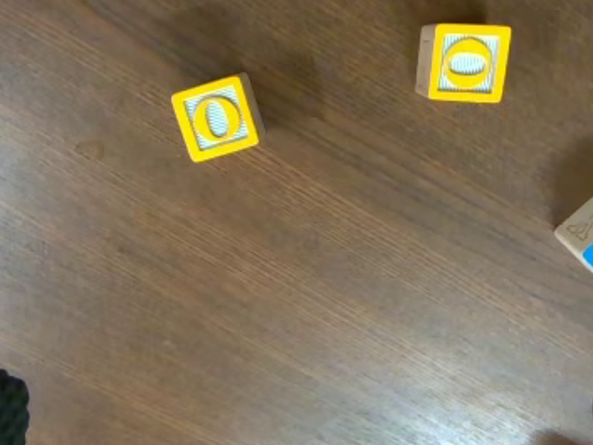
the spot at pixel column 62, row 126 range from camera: 263 millimeters
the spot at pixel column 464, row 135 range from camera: 258 millimeters
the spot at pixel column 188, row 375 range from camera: 304 millimeters
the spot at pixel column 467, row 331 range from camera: 290 millimeters
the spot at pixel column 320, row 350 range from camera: 296 millimeters
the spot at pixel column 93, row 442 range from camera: 321 millimeters
